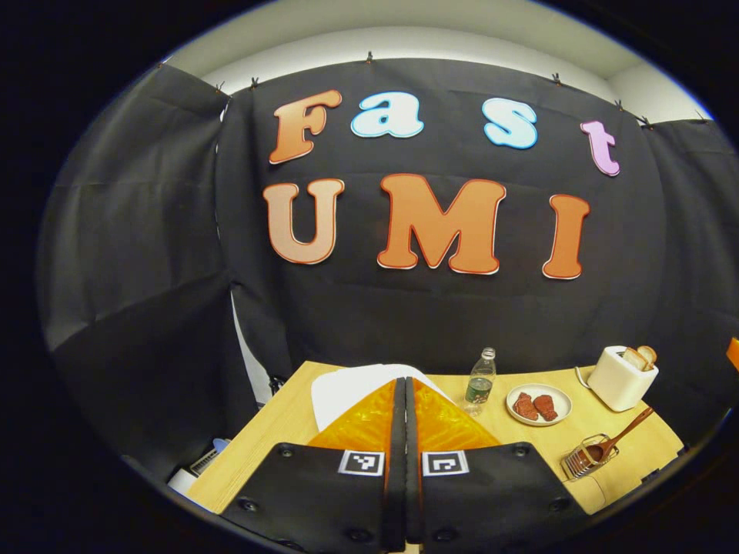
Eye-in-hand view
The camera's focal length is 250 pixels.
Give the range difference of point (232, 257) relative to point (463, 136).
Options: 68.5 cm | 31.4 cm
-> 31.4 cm
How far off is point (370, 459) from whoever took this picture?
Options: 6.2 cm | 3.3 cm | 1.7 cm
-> 6.2 cm
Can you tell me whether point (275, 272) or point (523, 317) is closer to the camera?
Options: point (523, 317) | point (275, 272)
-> point (523, 317)
